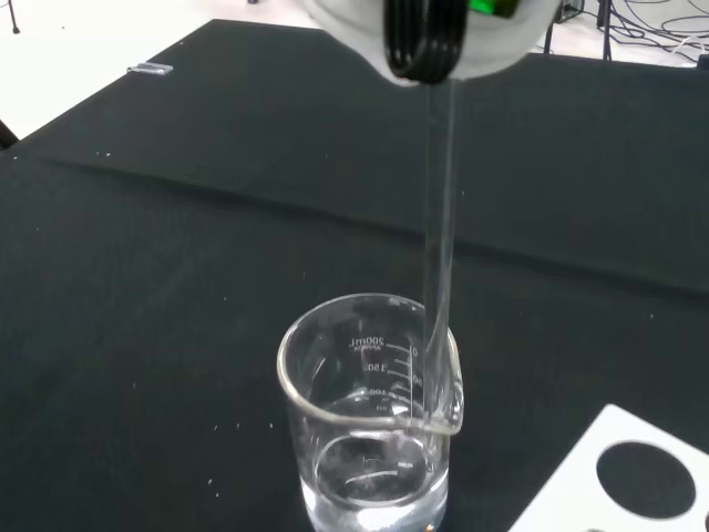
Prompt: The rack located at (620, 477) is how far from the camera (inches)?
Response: Approx. 8.8 in.

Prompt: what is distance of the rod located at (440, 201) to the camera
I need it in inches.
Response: Approx. 18.8 in.

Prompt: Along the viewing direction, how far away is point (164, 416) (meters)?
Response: Approx. 0.354 m.

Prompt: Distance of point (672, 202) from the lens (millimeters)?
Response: Approx. 477 mm.

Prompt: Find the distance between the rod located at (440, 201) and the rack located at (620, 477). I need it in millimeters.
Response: Approx. 282 mm.

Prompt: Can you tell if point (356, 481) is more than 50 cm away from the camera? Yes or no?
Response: No.

